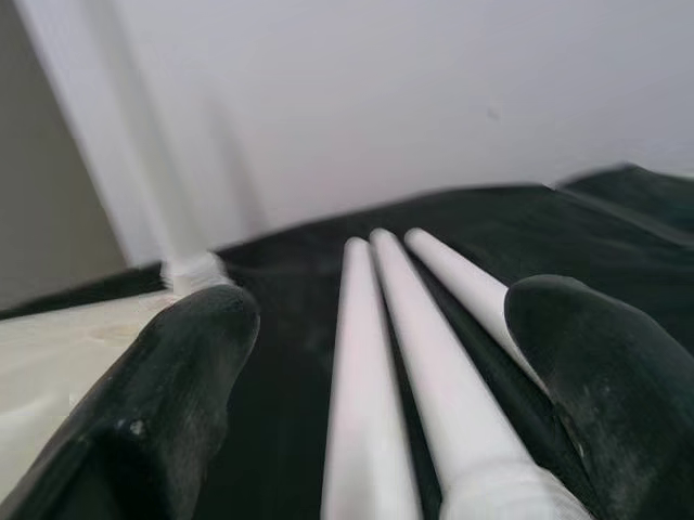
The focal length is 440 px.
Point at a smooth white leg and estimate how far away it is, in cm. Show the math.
Position in the image: (480, 293)
Edge pixels: (472, 316), (505, 286)
Span in pixels = sqrt((505 - 472)^2 + (316 - 286)^2) = 45 px
True span: about 3.2 cm
Distance from the camera = focal length * true span / span in pixels = 440 * 3.2 / 45 = 31.3 cm
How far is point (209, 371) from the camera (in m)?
0.073
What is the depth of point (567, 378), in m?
0.080
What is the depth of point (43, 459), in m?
0.055
